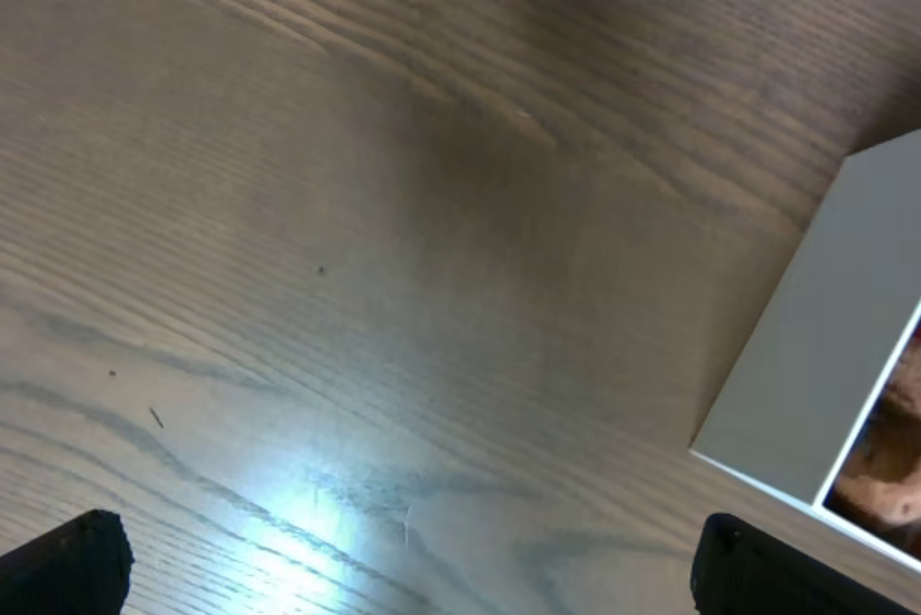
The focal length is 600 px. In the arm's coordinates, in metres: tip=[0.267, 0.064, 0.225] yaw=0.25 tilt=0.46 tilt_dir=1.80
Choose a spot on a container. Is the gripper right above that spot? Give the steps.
Container: at (813, 351)
Spot straight below the gripper: (395, 397)
Offset right in the picture ≈ 0.188 m
Offset up in the picture ≈ 0.027 m
Picture right, in the arm's axes = (cos(yaw), sin(yaw)) = (cos(0.25), sin(0.25)) = (0.969, 0.247)
Picture up, in the arm's axes = (-sin(yaw), cos(yaw)) = (-0.247, 0.969)
Move = offset right × picture right + offset up × picture up = 0.188 × (0.969, 0.247) + 0.027 × (-0.247, 0.969) = (0.176, 0.073) m
New position = tip + move = (0.267, 0.064) + (0.176, 0.073) = (0.443, 0.137) m
Distance to move = √(0.176² + 0.073²) = 0.191 m
Lined up (within 0.02 m)? 0.191 ≥ 0.02, so no
